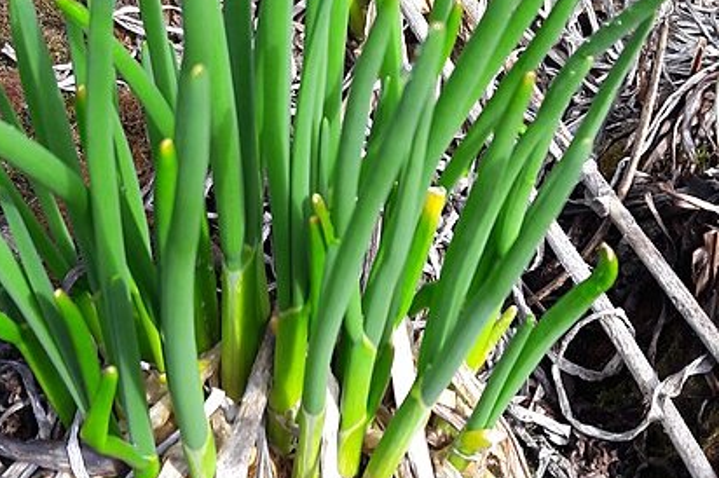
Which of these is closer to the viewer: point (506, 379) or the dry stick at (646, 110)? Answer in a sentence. Point (506, 379) is closer.
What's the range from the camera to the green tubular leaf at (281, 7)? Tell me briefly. Maybe 51.0 centimetres.
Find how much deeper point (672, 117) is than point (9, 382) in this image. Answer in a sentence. Point (672, 117) is 10.0 centimetres farther back.
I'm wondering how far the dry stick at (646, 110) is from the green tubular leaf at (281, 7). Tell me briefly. 22.6 centimetres
